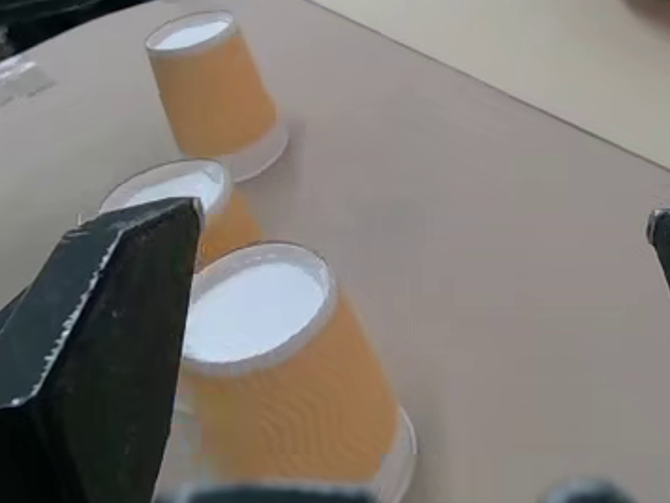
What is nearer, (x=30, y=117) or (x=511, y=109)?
(x=511, y=109)

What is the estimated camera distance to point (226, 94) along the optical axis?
0.417m

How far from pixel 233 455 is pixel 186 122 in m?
0.247

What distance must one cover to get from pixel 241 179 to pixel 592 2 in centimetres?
28.8

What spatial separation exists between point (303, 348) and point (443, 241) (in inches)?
6.25

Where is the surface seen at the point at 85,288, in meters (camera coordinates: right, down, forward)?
(-0.023, 0.003, 0.070)

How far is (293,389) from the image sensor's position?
21.4 cm

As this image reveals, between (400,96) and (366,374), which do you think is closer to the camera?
(366,374)

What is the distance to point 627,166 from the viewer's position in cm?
36.4

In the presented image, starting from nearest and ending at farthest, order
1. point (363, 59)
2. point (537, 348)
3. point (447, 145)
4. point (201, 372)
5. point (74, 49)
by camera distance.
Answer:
point (201, 372) → point (537, 348) → point (447, 145) → point (363, 59) → point (74, 49)

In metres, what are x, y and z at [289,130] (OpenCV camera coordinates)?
(-0.029, -0.078, 0.472)

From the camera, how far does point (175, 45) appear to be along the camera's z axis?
40.8 cm

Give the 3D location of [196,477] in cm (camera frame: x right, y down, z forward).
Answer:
(-4.8, 7.8, 26.8)

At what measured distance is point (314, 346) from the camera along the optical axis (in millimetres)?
212

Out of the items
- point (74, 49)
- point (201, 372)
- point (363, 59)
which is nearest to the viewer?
point (201, 372)

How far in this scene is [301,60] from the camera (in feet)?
1.814

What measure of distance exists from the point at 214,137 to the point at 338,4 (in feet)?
0.855

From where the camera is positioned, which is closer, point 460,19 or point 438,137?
point 438,137

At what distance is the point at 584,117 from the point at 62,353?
38.8 centimetres

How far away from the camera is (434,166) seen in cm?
40.4

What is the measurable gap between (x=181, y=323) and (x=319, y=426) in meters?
0.134

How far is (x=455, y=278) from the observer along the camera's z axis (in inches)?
13.04

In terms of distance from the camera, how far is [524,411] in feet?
0.886
